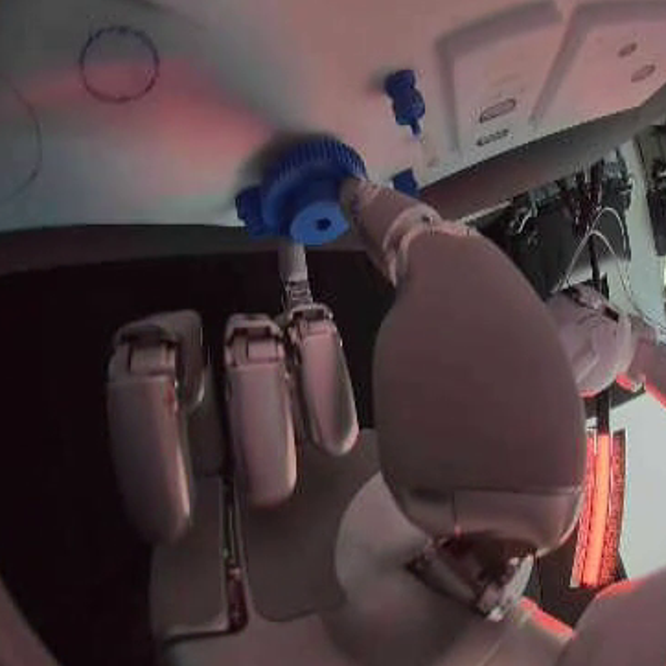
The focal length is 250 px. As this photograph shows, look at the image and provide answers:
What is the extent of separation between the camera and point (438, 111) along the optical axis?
103mm

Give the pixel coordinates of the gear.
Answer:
[300,190]

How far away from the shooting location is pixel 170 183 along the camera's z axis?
97 mm

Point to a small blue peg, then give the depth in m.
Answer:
(403,91), 0.077 m

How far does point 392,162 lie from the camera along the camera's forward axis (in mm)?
156

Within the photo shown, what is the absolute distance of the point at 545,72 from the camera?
6.6 cm

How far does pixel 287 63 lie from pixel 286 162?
0.134 ft

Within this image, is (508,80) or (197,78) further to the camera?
(508,80)

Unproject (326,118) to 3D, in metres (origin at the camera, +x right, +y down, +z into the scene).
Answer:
(-0.005, -0.077, 0.095)

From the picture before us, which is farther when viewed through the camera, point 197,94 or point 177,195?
point 177,195

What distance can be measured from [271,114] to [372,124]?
0.181 feet

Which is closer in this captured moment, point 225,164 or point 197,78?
point 197,78

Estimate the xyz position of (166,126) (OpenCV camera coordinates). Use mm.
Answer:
(-62, -56, 65)

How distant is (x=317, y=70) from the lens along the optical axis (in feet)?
0.220

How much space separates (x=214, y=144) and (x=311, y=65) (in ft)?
0.163

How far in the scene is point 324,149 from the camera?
10.0cm

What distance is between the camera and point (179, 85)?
5.3 centimetres

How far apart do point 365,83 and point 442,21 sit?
0.037 meters

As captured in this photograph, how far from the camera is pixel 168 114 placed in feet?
0.201
